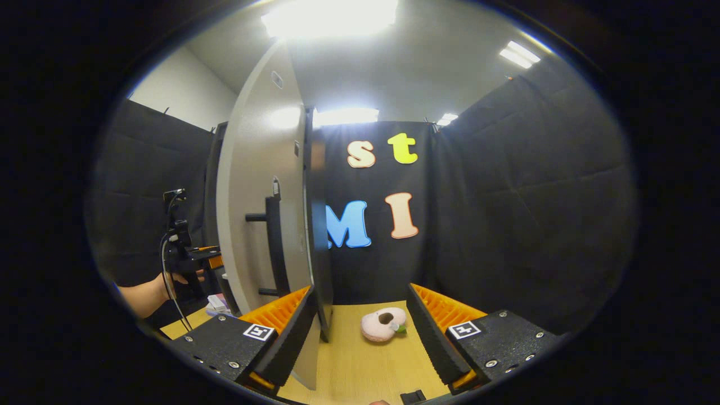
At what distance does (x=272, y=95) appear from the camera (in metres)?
0.199

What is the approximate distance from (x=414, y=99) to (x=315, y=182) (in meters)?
2.687

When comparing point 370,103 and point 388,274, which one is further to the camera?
point 370,103

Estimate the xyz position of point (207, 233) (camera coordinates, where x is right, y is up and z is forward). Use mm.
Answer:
(-513, -102, 435)

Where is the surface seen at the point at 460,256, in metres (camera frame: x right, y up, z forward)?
(0.519, -0.296, 0.809)

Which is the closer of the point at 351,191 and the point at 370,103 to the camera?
the point at 351,191

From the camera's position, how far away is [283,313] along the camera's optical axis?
0.098m

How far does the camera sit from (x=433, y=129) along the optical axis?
1.192 metres

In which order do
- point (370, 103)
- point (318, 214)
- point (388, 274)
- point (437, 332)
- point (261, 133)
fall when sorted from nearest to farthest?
1. point (437, 332)
2. point (261, 133)
3. point (318, 214)
4. point (388, 274)
5. point (370, 103)

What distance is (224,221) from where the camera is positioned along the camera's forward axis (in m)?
0.124

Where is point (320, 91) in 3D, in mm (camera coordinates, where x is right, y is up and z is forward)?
(-594, 1929, 2113)

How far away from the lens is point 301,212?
17.12 inches

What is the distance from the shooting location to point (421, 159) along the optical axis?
3.728 ft

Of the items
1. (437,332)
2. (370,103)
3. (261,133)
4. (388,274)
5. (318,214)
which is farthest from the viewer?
(370,103)

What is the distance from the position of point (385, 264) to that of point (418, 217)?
14.58 inches

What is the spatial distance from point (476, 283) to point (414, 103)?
2864 millimetres

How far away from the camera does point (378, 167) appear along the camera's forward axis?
113.5 cm

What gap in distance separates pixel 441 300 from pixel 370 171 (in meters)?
1.075

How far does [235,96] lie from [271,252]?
9.939 feet

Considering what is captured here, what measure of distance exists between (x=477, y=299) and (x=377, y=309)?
1.642ft

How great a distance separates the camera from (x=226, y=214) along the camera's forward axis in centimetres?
12.5

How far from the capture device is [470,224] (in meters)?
0.784
